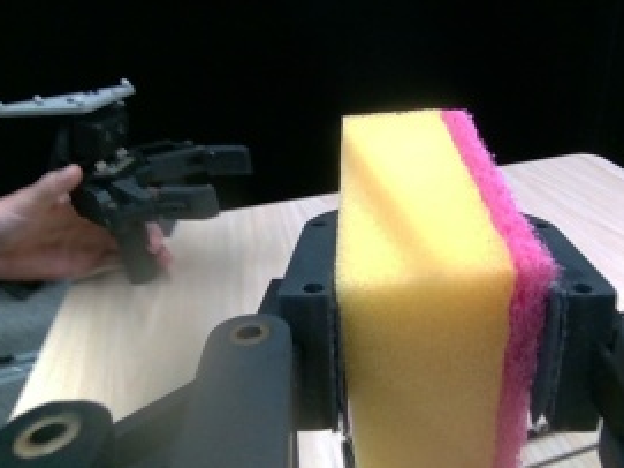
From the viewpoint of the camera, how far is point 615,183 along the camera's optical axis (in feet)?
1.665

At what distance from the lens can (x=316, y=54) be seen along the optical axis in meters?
0.810

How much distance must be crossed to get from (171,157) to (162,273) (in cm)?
10.5

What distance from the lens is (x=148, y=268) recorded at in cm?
44.9

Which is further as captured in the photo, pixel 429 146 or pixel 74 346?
pixel 74 346

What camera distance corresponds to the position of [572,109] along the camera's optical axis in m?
0.923

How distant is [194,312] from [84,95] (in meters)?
0.183

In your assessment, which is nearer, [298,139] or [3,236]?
[3,236]

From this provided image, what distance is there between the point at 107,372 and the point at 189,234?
18.5 cm

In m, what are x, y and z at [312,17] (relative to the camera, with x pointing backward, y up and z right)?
(-0.786, 0.341, 0.002)

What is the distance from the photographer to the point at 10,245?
1.380ft

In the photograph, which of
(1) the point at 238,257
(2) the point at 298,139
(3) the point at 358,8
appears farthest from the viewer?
(2) the point at 298,139

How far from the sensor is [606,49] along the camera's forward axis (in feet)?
2.883

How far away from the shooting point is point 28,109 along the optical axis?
381 mm

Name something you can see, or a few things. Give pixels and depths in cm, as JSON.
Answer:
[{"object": "sponge", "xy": [436, 291], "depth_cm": 6.6}]

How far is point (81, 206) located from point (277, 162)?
507 millimetres

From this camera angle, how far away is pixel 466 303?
66mm

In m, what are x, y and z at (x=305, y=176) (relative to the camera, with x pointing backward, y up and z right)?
(-0.893, 0.102, -0.009)
